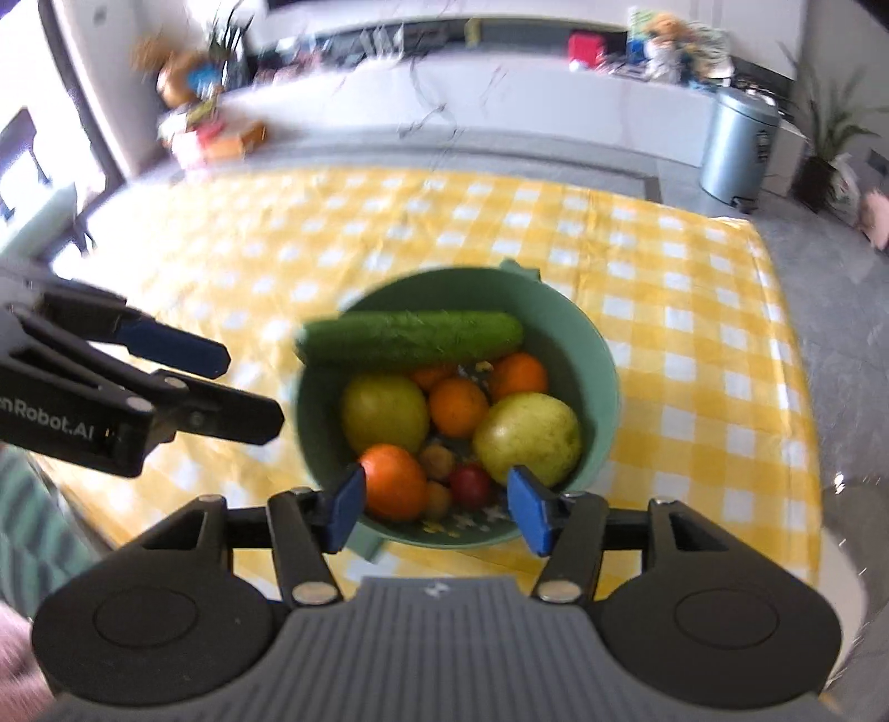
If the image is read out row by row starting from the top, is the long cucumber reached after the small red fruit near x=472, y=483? No.
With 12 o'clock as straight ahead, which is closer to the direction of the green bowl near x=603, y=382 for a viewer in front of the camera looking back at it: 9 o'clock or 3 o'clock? 9 o'clock.
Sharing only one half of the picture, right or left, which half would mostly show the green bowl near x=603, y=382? Right.
